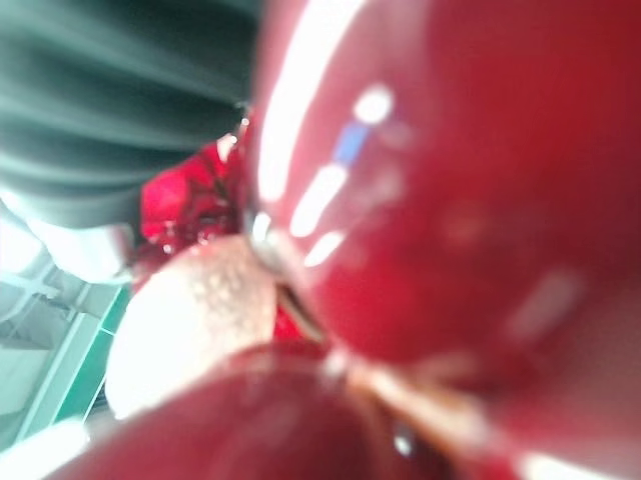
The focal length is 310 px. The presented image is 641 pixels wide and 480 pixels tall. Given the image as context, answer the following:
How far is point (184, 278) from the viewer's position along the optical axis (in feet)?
0.278

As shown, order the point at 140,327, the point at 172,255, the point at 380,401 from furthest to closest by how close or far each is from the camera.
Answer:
the point at 172,255, the point at 140,327, the point at 380,401

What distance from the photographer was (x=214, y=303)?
0.084m

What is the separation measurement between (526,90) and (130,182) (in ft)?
0.249

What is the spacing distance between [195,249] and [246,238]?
1.5 cm

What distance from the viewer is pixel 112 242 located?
3.55 inches

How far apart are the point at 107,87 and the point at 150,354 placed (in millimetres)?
63

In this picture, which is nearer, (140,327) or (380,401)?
(380,401)

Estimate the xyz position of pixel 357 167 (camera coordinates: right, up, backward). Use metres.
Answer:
(0.010, 0.017, -0.062)

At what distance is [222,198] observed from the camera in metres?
0.105

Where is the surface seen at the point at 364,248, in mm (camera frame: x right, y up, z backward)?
(12, 1, -64)

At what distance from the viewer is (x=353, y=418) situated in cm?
6.0

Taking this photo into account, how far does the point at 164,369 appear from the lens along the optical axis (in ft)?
0.273

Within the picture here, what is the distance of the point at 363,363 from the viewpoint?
0.067 m

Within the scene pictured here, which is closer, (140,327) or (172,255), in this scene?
(140,327)

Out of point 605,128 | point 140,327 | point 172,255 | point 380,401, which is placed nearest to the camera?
point 605,128

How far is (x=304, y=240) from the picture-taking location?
6.9cm

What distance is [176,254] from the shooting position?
104 mm

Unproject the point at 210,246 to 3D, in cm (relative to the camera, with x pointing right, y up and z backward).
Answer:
(-2.7, 0.3, -9.0)

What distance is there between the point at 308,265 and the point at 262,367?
0.082ft

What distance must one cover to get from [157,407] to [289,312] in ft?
0.141

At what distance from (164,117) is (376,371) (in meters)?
0.066

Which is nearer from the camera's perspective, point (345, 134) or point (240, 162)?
point (345, 134)
